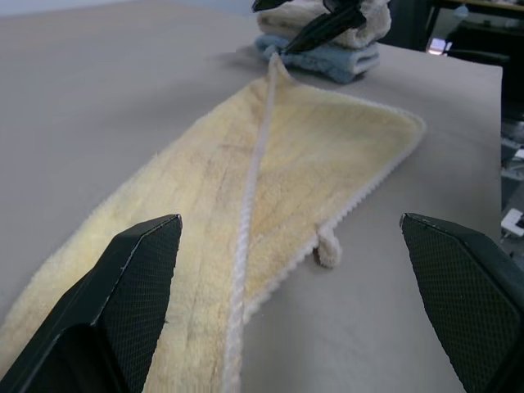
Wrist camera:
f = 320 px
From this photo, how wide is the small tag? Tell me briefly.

It measures about 0.5 inches.

